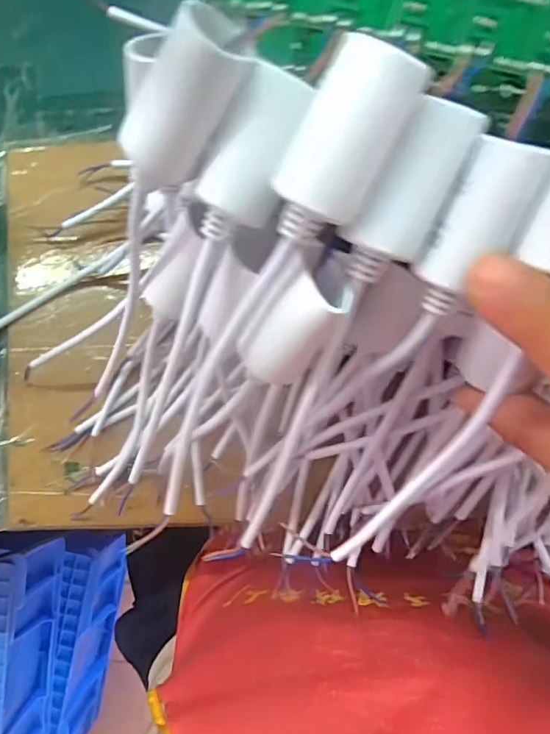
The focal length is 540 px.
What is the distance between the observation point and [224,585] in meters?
0.417

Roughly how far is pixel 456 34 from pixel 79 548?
0.764 metres

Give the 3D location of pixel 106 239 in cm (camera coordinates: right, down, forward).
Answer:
(-12.0, -8.5, 37.0)

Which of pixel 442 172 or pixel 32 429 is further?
pixel 32 429

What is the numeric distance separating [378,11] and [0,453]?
307 mm

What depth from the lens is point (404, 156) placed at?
0.175 meters

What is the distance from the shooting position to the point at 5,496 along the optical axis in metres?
0.326

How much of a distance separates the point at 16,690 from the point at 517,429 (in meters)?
0.686

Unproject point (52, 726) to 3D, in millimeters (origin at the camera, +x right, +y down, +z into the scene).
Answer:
(-326, 531, 686)

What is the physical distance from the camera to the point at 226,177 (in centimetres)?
18.3

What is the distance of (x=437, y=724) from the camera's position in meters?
0.247

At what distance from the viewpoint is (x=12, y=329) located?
341 mm

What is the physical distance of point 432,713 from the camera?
0.253m

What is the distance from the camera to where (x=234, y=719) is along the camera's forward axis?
0.906ft

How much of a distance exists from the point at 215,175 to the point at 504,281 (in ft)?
0.308

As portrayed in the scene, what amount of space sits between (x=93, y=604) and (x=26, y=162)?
64.5 cm

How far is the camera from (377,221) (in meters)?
0.183

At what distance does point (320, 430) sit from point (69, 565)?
615 mm

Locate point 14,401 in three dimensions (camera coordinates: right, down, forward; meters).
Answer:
(-0.177, 0.025, 0.336)
